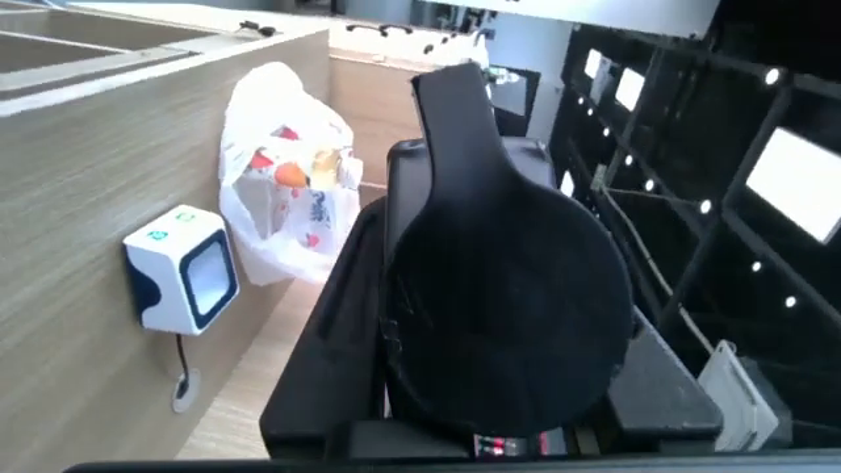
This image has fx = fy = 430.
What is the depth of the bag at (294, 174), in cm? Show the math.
Actual size ≈ 17.5 cm
Edge pixels: (220, 174), (360, 174)
Apparent size = 360 - 220 = 140 px
Depth = focal length · actual size / apparent size = 430 · 17.5 / 140 = 53.8 cm
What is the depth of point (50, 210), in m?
0.33
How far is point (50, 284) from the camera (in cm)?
34.5
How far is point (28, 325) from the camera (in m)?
0.33
